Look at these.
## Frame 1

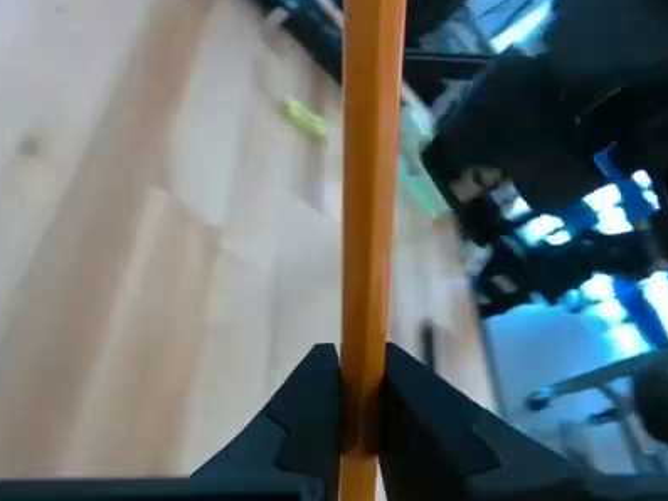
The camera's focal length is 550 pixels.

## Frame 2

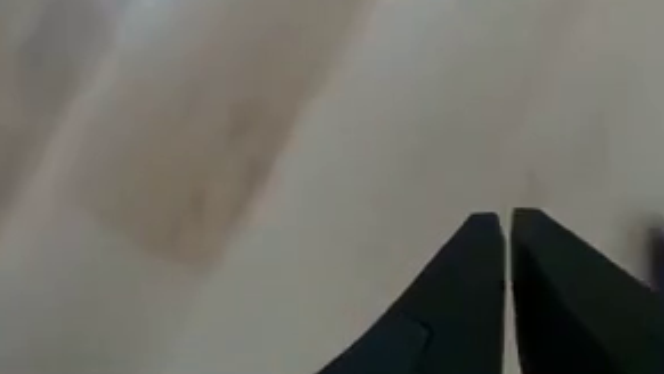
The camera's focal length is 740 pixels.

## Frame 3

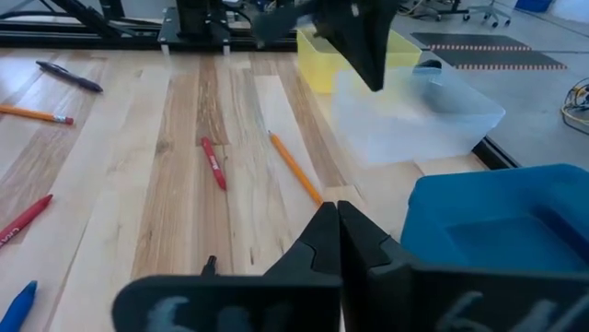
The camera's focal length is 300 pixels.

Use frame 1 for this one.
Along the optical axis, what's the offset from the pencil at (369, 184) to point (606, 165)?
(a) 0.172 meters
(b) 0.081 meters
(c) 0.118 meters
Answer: c
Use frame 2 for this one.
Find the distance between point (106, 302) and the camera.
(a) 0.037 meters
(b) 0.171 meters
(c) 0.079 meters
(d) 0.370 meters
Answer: b
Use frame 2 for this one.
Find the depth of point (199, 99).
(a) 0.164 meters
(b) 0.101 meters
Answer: a
